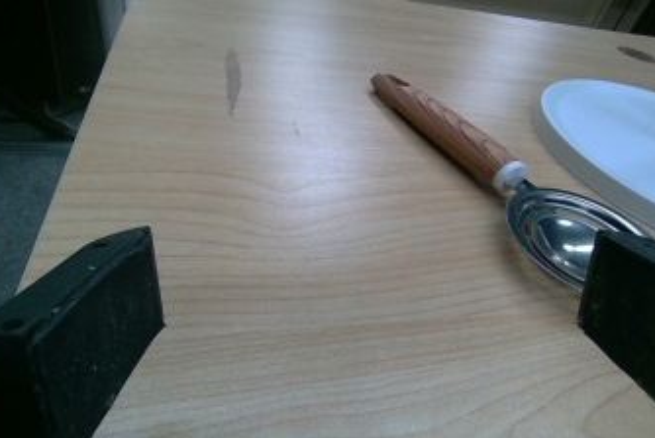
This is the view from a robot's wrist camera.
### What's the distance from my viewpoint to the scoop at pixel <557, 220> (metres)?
0.193 metres

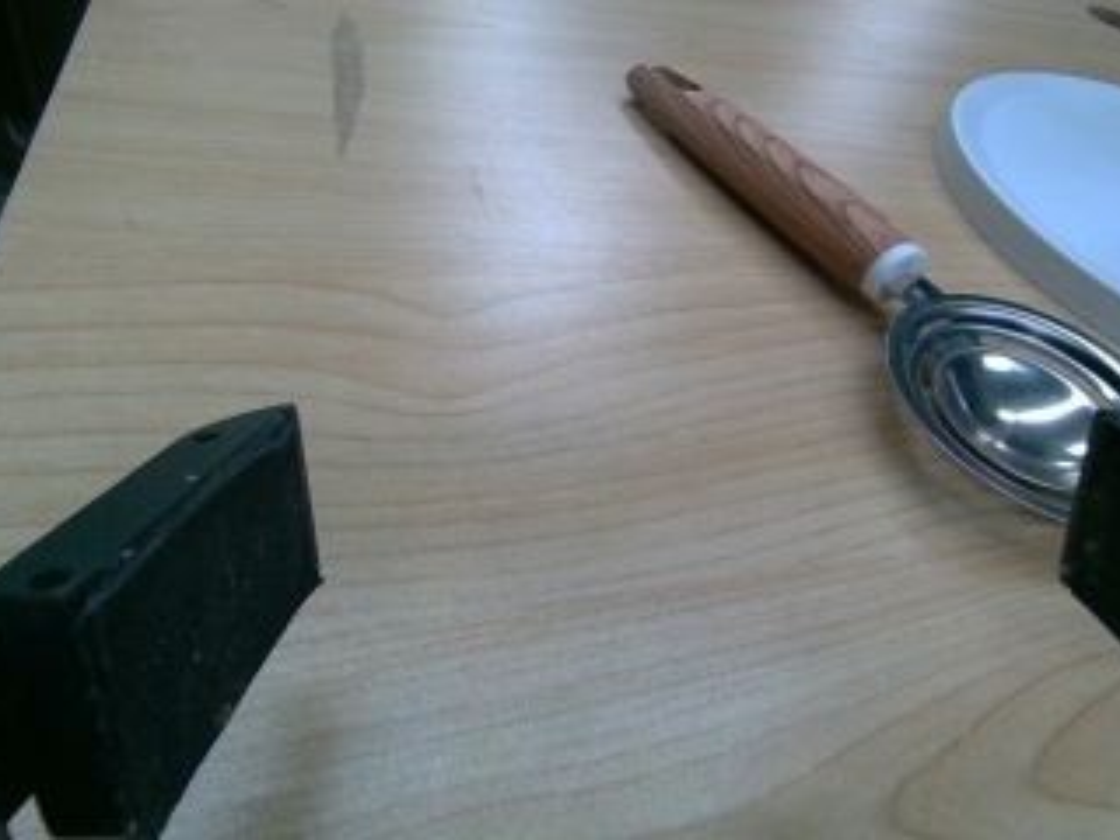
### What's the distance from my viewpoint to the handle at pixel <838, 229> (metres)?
0.198 metres

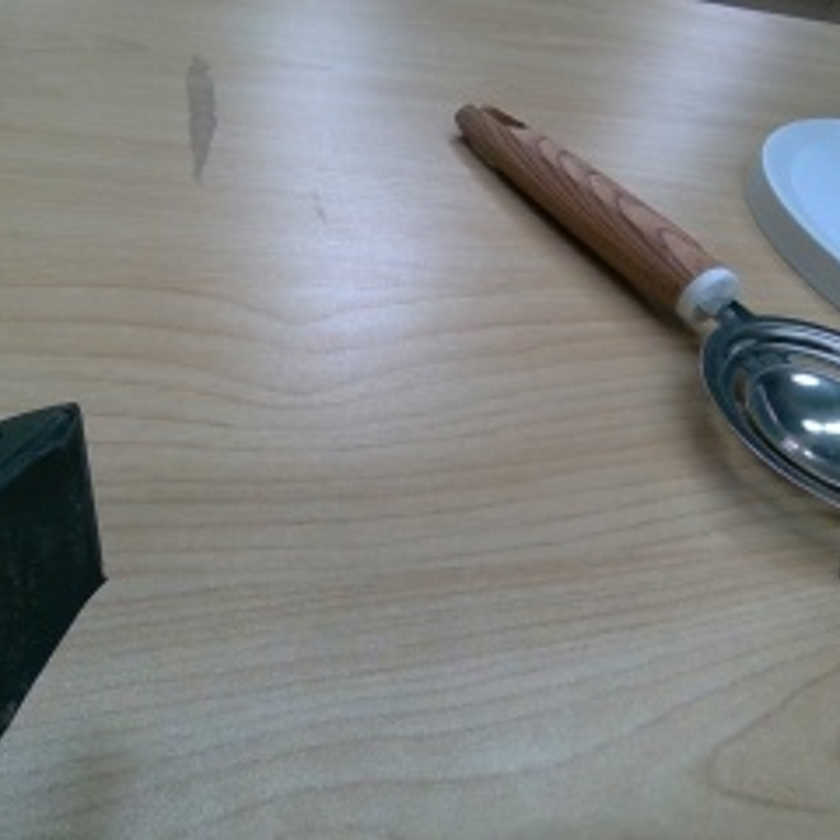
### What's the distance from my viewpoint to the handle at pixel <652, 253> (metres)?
0.214 metres

